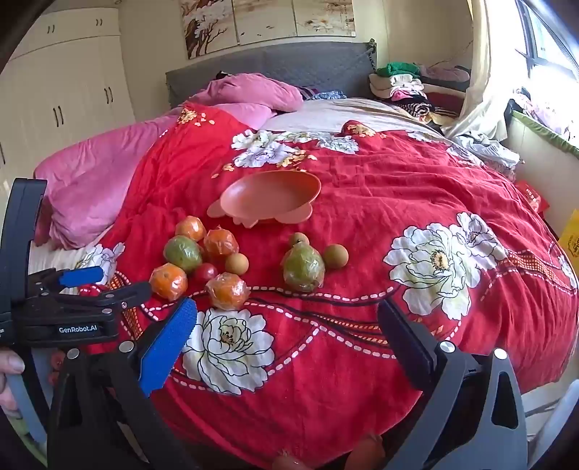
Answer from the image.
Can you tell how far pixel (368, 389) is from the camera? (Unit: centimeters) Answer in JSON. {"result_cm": 14.3}
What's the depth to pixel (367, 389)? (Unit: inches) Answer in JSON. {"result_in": 5.6}
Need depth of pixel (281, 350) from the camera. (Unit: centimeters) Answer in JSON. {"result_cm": 16.8}
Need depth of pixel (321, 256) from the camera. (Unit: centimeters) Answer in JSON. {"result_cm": 23.2}
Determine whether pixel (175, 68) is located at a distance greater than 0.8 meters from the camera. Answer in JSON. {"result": true}
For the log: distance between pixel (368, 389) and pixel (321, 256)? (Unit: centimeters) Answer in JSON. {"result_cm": 14.2}
